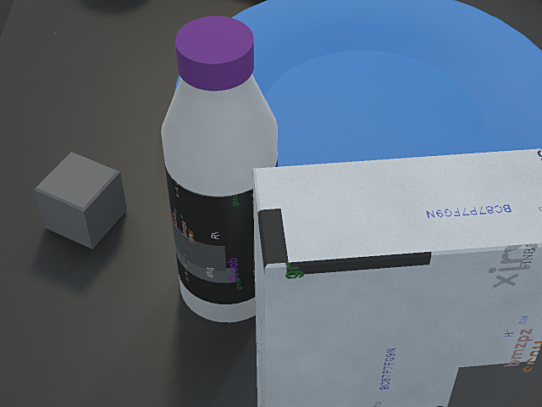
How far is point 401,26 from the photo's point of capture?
0.574 metres

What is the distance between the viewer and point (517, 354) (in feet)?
0.931

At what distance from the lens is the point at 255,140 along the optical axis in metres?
0.352

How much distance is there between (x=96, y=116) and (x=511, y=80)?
25.4 centimetres

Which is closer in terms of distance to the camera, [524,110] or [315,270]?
[315,270]

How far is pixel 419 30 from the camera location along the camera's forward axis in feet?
1.874

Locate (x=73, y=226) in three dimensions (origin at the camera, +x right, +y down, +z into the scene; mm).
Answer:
(-103, 12, 453)

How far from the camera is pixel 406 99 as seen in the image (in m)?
0.536

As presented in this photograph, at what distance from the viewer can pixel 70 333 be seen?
425 mm

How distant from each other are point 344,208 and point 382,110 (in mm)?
287

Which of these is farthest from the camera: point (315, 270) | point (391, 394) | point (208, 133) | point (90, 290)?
point (90, 290)

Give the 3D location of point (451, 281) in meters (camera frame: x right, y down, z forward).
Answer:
(0.052, 0.022, 0.251)

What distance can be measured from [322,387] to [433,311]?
5.0 centimetres

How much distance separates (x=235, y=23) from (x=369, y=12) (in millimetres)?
259

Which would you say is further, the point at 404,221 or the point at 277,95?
the point at 277,95

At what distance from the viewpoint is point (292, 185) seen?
0.846 feet

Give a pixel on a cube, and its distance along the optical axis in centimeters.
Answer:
(81, 199), 44.1 centimeters

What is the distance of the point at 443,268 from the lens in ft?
0.807
